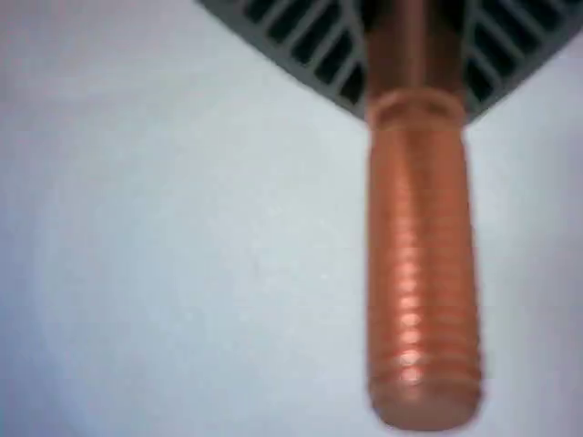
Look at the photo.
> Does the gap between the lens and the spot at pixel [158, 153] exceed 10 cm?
yes
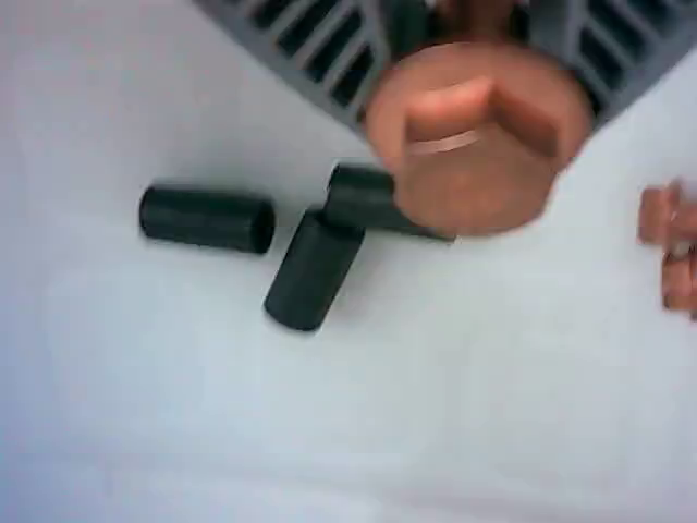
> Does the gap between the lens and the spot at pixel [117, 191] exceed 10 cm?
yes
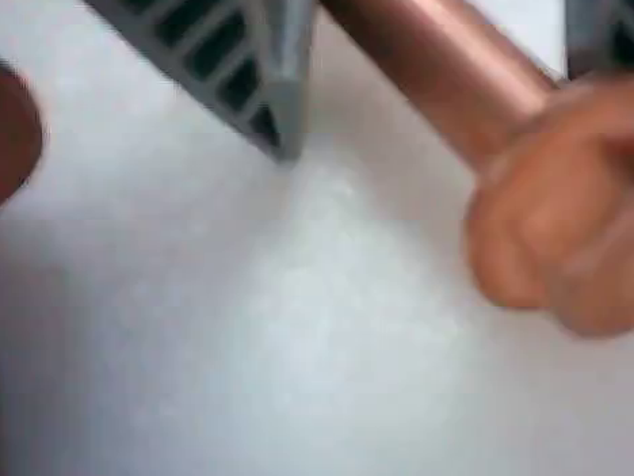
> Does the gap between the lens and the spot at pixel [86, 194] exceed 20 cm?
no
